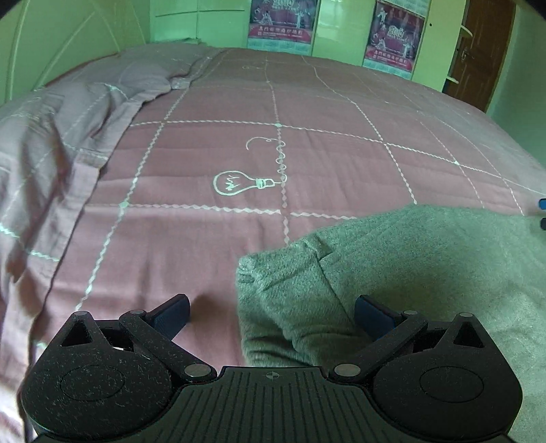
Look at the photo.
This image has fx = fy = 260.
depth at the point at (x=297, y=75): 560 millimeters
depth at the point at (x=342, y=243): 185 millimeters
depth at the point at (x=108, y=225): 198 millimeters
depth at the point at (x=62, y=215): 192 millimeters
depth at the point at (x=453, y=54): 1181 millimeters
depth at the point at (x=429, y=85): 1424 millimeters
